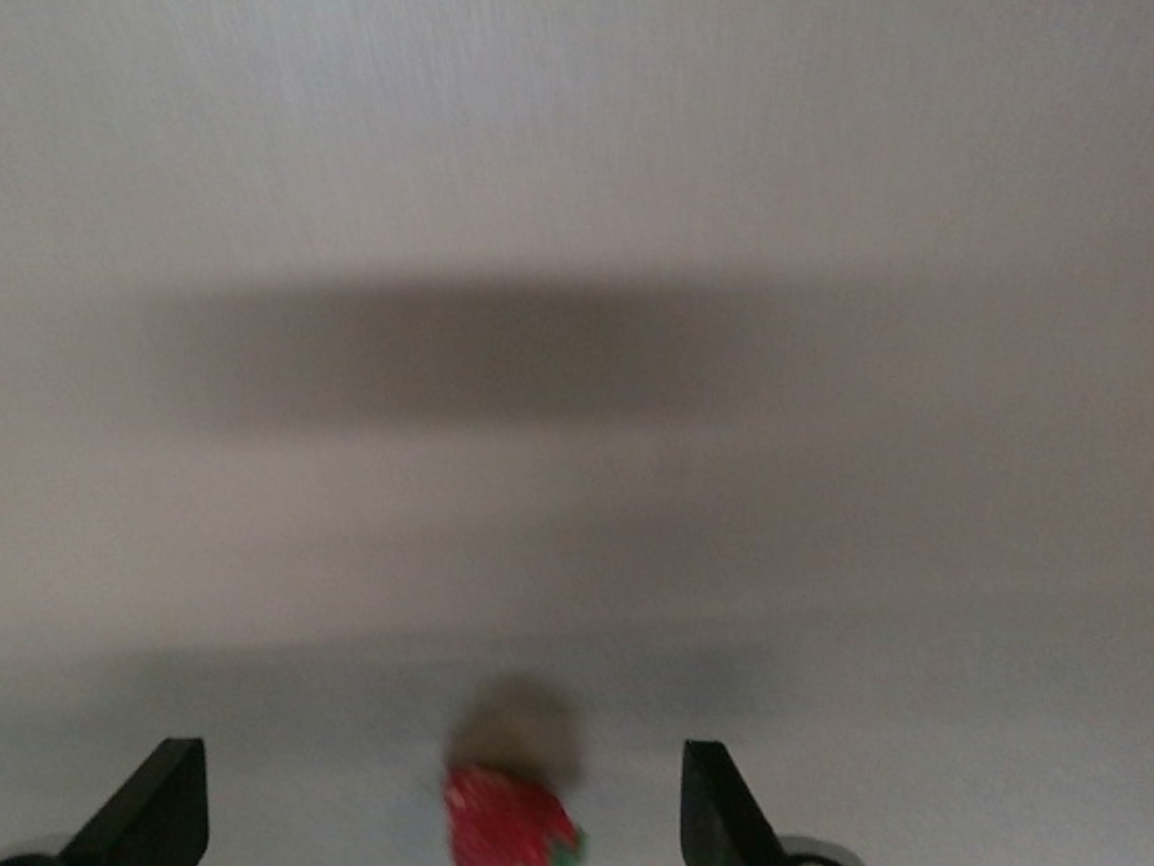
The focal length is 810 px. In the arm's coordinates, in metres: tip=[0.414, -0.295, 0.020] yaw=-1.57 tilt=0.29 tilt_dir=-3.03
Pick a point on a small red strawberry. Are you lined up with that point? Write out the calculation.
Small red strawberry: at (515, 837)
Spot straight below the gripper: (447, 680)
Offset right in the image ~ 0.014 m
Offset up in the image ~ -0.023 m
Image right, in the arm's axes = (cos(yaw), sin(yaw)) = (cos(-1.57), sin(-1.57)) = (0.001, -1.000)
Image up, in the arm's axes = (-sin(yaw), cos(yaw)) = (1.000, 0.001)
Move = offset right * image right + offset up * image up = 0.014 * (0.001, -1.000) + (-0.023) * (1.000, 0.001) = (-0.023, -0.014) m
Goal = tip + move = (0.414, -0.295) + (-0.023, -0.014) = (0.391, -0.309) m
Length of the move = sqrt((-0.023)**2 + (-0.014)**2) = 0.027 m
Lined up (within 0.02 m)? 0.027 >= 0.02, so no
